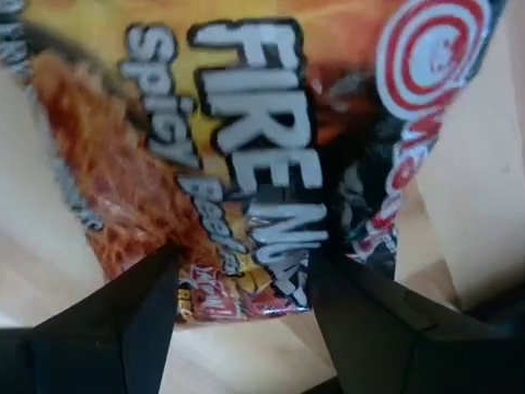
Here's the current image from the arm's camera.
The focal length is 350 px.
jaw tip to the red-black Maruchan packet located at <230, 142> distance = 1.8 in
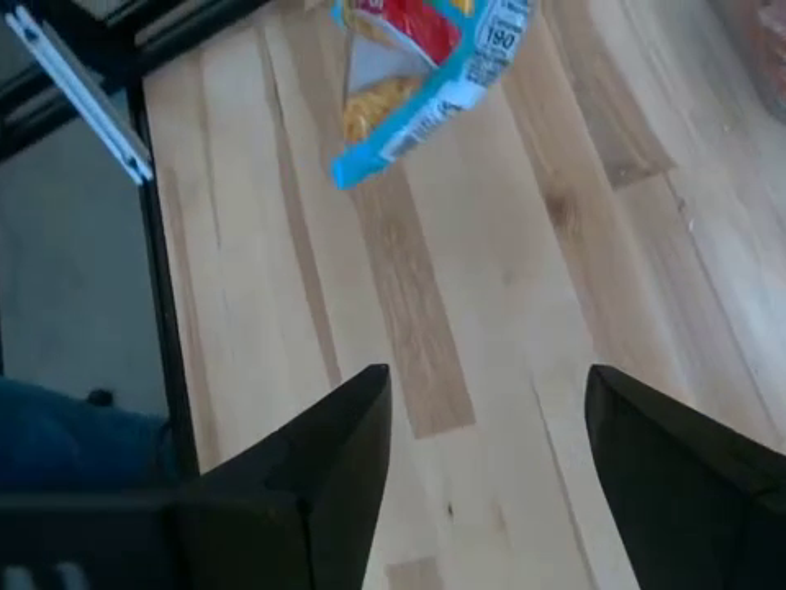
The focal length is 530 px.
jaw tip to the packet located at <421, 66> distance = 5.4 in
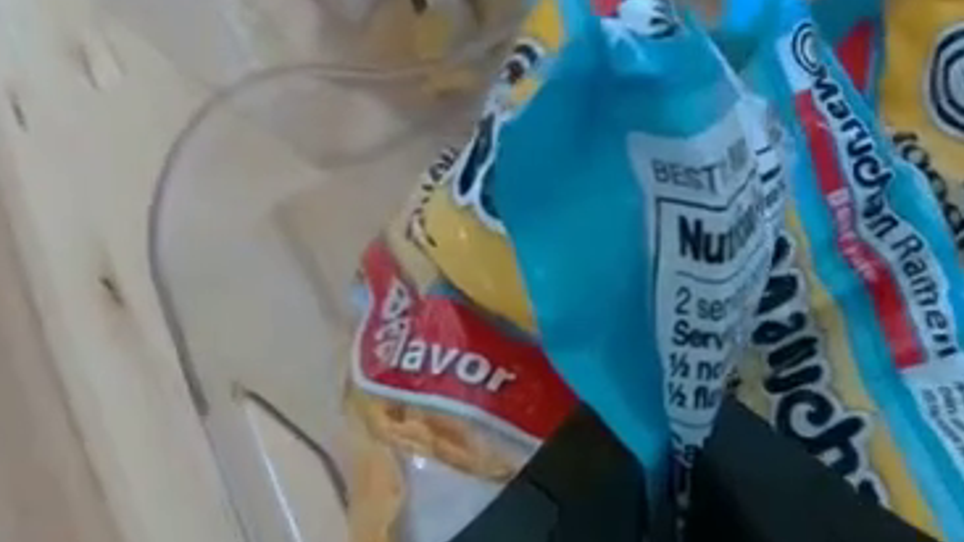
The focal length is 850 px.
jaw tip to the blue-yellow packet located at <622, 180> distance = 1.5 in
